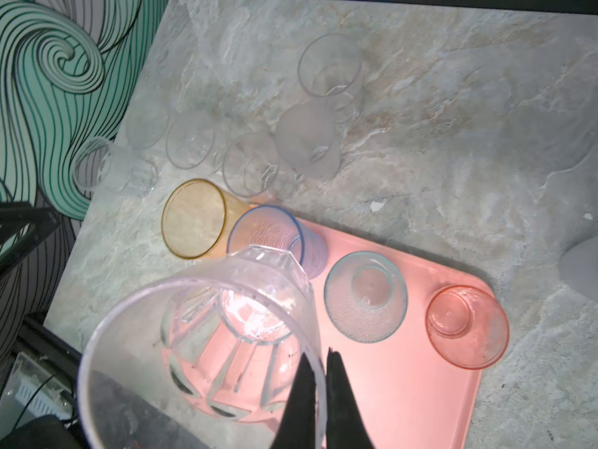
Of the two, the spot at x=102, y=125 and the spot at x=543, y=48, the one nearest the camera is the spot at x=543, y=48.
Relative to the camera, the spot at x=335, y=373 sits at a depth of 3.2 inches.
The depth offset of the spot at x=231, y=146 relative to the spot at x=525, y=252 is 6.0 inches.
The photo places the spot at x=458, y=374 at a depth of 11.7 inches.
